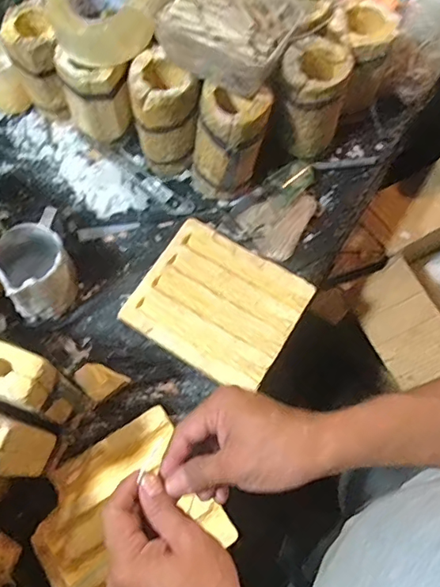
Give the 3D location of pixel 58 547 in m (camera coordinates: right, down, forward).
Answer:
(-0.186, 0.293, 0.553)

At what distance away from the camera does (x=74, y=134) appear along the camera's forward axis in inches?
30.85

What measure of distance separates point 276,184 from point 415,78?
0.856ft

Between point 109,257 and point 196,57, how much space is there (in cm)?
28.9

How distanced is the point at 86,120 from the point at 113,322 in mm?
302

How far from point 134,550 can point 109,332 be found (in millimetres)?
383

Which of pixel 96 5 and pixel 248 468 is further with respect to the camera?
pixel 96 5

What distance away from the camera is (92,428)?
623 millimetres

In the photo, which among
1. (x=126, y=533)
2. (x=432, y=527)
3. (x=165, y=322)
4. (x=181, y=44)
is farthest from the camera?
(x=165, y=322)

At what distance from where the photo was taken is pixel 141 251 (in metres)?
0.72

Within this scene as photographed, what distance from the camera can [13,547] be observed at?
55.5 centimetres

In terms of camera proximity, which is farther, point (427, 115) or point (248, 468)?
point (427, 115)

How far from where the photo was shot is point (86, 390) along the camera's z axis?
62.0cm

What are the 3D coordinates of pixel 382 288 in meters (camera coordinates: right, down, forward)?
(0.283, -0.007, 0.882)

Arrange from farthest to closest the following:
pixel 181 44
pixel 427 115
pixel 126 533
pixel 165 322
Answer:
pixel 427 115
pixel 165 322
pixel 181 44
pixel 126 533

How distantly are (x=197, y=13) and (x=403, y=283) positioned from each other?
1.811 feet

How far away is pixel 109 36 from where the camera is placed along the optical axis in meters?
0.63

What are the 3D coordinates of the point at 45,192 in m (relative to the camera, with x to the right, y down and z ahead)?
(-0.269, -0.155, 0.758)

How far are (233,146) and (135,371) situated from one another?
1.042 feet

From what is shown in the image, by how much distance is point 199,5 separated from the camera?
1.937 feet

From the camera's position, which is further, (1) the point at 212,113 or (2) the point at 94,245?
(2) the point at 94,245

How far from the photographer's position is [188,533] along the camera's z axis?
34.3 cm

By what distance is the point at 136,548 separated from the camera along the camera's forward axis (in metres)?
0.33
